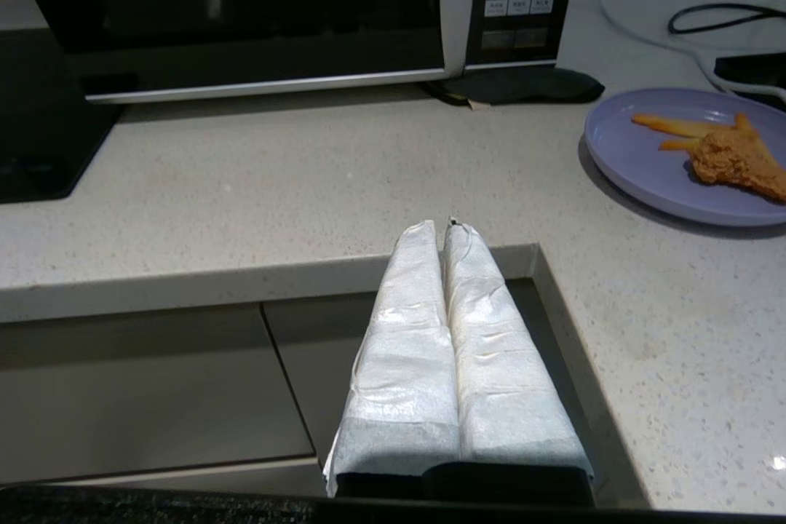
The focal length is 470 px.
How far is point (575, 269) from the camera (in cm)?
32.4
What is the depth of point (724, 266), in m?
0.33
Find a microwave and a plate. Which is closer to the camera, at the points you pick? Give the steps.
Microwave: at (152, 49), depth ≈ 42.8 cm
Plate: at (647, 172), depth ≈ 37.9 cm
Compare the depths: 37.9 < 42.8
Closer: plate
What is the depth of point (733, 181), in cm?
36.6
